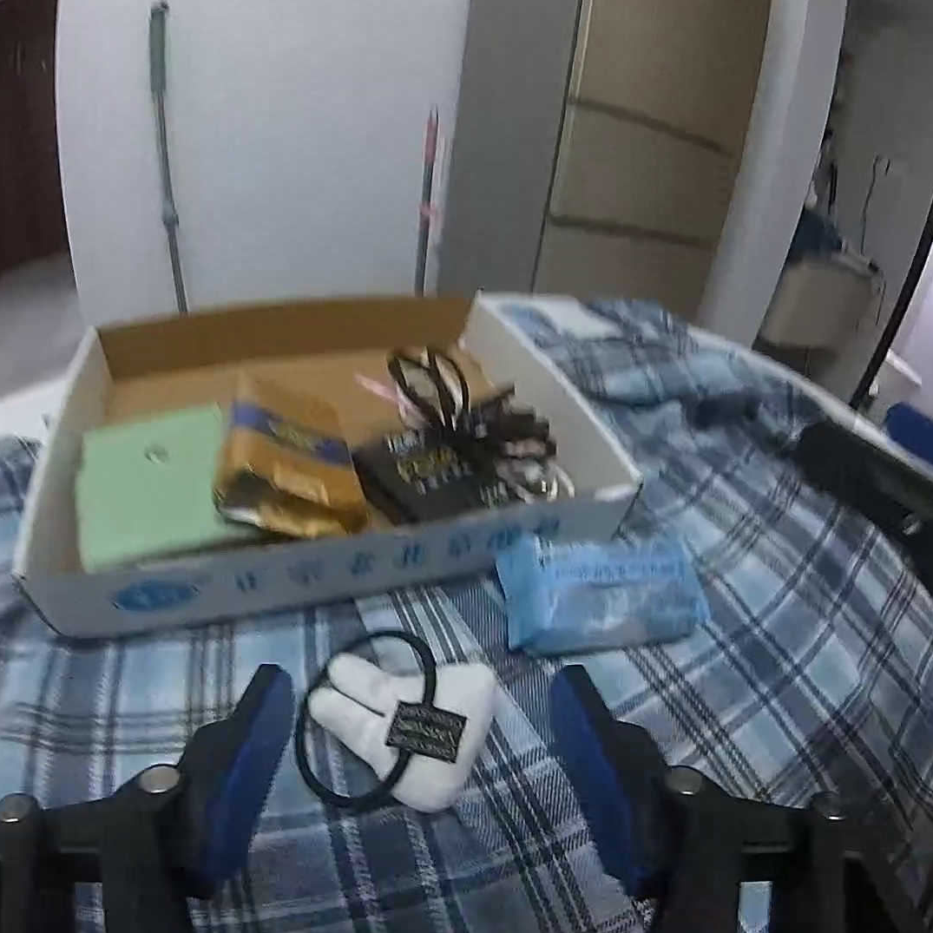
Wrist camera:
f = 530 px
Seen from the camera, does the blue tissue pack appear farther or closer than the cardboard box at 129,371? closer
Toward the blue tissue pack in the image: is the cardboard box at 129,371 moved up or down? down
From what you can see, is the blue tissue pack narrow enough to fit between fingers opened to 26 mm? no
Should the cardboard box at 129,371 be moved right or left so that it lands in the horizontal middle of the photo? right
